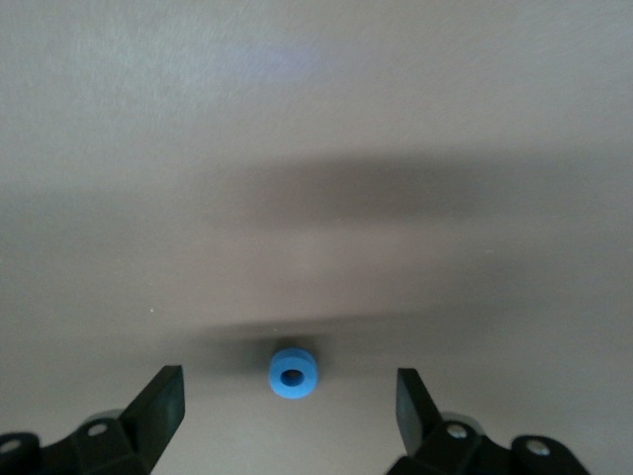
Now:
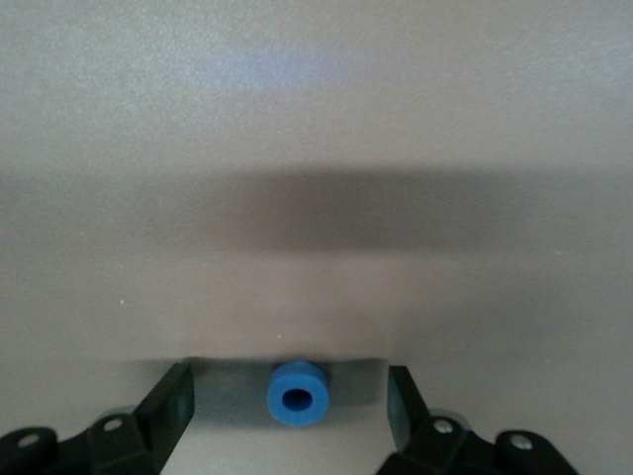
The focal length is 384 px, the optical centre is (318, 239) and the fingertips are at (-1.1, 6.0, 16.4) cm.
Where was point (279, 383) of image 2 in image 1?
[277, 365]
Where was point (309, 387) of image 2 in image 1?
[302, 368]
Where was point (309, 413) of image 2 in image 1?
[302, 387]
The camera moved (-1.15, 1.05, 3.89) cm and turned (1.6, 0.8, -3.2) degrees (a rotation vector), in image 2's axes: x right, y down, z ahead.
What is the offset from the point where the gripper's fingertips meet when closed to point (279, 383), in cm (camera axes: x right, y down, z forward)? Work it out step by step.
Match in image 1: (277, 365)
Lens distortion: small
Without the rotation = (277, 365) rotated by (-1.6, -0.8, 3.2) degrees = (264, 375)
Parallax in x = 264 - 279 = -15 px
Pixels from centre = 264 - 318 = -54 px
Depth = (focal length × move right - pixels from centre × move ahead) / parallax = (384 × (-1.15) - (-54) × 3.89) / (-15) = (-441.6 - (-210.06)) / (-15) = -231.54 / (-15) = 15.4 cm
Right of the camera = (x - centre x) × depth / focal length = (279 - 318) × 15.4 / 384 = -1.6 cm
Down from the camera = (y - centre y) × depth / focal length = (383 - 239) × 15.4 / 384 = 5.8 cm
From the fingertips = (right, down, depth) - fingertips = (-1.6, 5.8, 15.4) - (-1.1, 6.0, 16.4) = (-0.5, -0.2, -1.0) cm
Is that point where the fingertips would close? yes
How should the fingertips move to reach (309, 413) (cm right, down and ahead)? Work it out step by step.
Match in image 1: (302, 387)
Lens distortion: small
Without the rotation = (302, 387) rotated by (-1.6, -0.8, 3.2) degrees = (288, 398)
Parallax in x = 288 - 309 = -21 px
Pixels from centre = 288 - 318 = -30 px
Depth = (focal length × move right - pixels from centre × move ahead) / parallax = (384 × (-1.15) - (-30) × 3.89) / (-21) = (-441.6 - (-116.7)) / (-21) = -324.9 / (-21) = 15.5 cm
Right of the camera = (x - centre x) × depth / focal length = (309 - 318) × 15.5 / 384 = -0.4 cm
Down from the camera = (y - centre y) × depth / focal length = (413 - 239) × 15.5 / 384 = 7.0 cm
From the fingertips = (right, down, depth) - fingertips = (-0.4, 7.0, 15.5) - (-1.1, 6.0, 16.4) = (0.7, 1.0, -0.9) cm
Is that point where the fingertips would close? maybe
